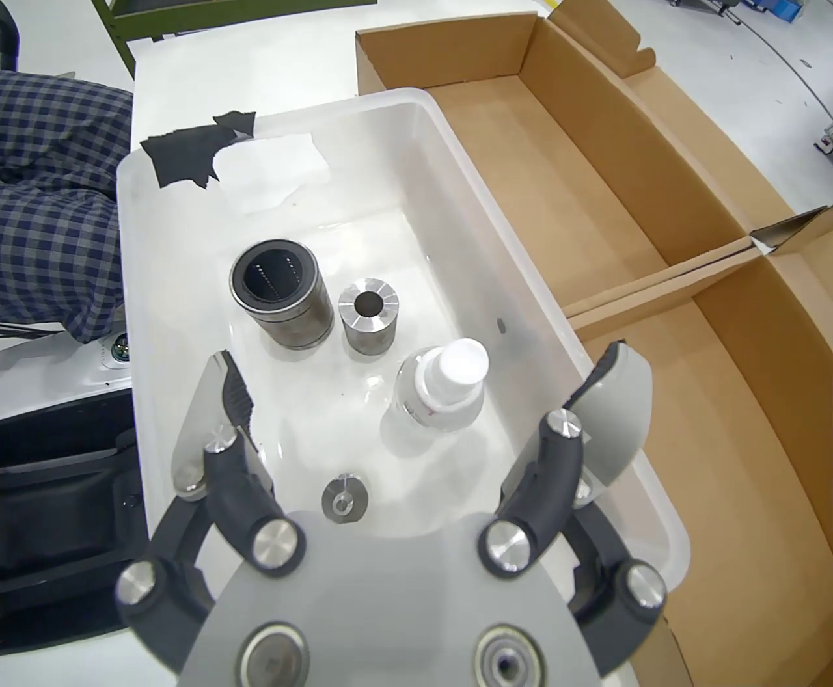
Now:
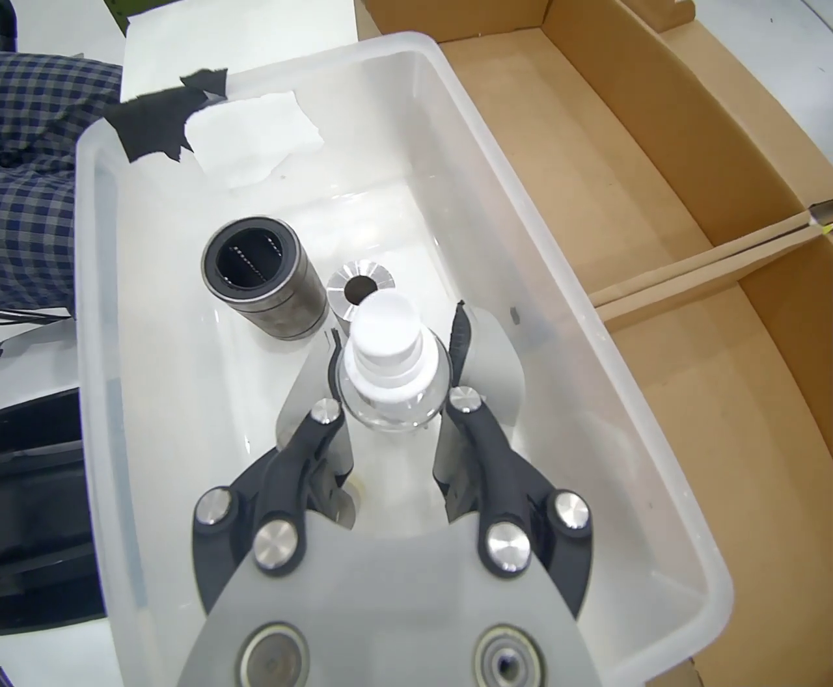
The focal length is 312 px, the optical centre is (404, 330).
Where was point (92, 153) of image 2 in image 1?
[129, 178]
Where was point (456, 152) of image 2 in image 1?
[450, 188]
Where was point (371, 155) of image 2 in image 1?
[372, 186]
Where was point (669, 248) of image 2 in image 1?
[630, 268]
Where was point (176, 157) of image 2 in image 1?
[203, 185]
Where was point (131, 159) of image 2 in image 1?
[162, 185]
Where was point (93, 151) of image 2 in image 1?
[130, 177]
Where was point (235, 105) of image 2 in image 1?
[259, 143]
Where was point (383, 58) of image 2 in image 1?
[388, 108]
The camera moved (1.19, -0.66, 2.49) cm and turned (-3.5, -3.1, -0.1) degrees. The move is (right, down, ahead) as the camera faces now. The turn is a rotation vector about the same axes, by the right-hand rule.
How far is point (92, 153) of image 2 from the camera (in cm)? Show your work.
Match in image 1: (129, 178)
Lens distortion: too large to triangulate
Depth by eye: about 14.8 cm
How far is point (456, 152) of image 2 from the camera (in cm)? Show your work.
Match in image 1: (450, 188)
Lens distortion: small
With the camera's turn undone = (450, 188) rotated by (3.5, 3.1, 0.1) degrees = (469, 163)
Shift in x = 469 - 456 = 13 px
Pixels from centre = 469 - 404 = 65 px
Depth = (focal length * move right - pixels from centre * move ahead) / shift = (312 * 1.19 - 65 * 2.49) / 13 = (371.28 - 161.85) / 13 = 209.43 / 13 = 16.1 cm
